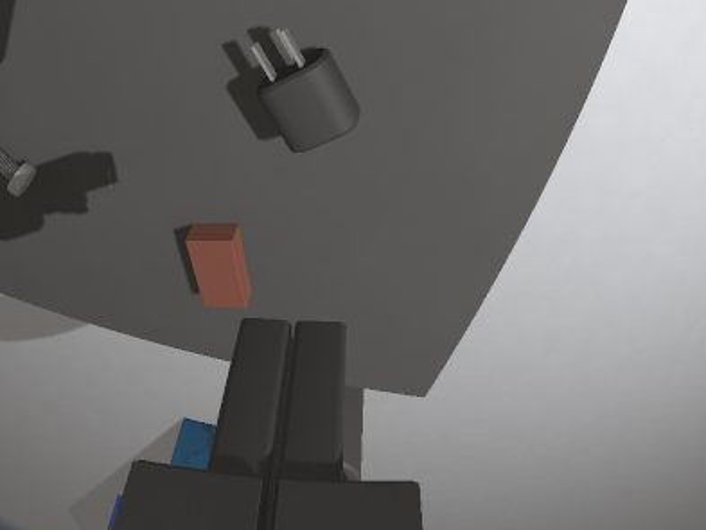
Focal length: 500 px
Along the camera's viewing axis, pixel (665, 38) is 73.2 centimeters out.
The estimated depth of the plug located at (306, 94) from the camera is 17.5 centimeters.
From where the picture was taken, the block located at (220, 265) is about 24.8 centimeters away.
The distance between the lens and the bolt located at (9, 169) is 21.8 centimeters.
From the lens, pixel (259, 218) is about 24.6 centimeters away.
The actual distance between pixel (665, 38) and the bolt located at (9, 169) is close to 99.6 centimeters.
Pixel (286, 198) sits 23.8 centimeters from the camera.
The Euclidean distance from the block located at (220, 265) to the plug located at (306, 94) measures 10.9 centimeters.
